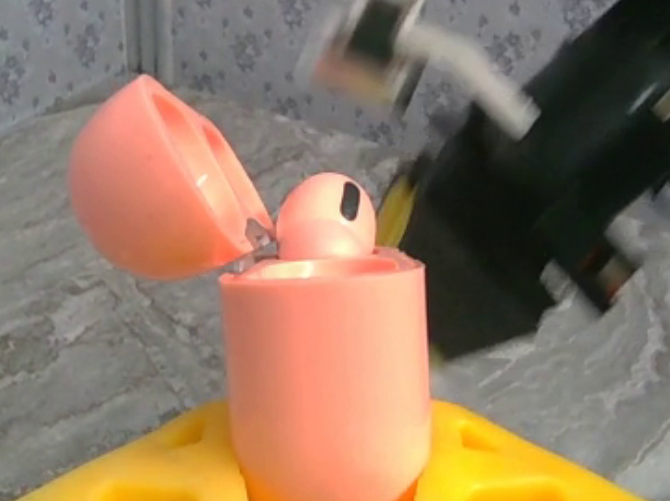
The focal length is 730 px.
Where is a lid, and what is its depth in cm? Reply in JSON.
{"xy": [167, 203], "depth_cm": 6.8}
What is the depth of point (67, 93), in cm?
80.0
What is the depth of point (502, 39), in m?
0.713
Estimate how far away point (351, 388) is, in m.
0.067
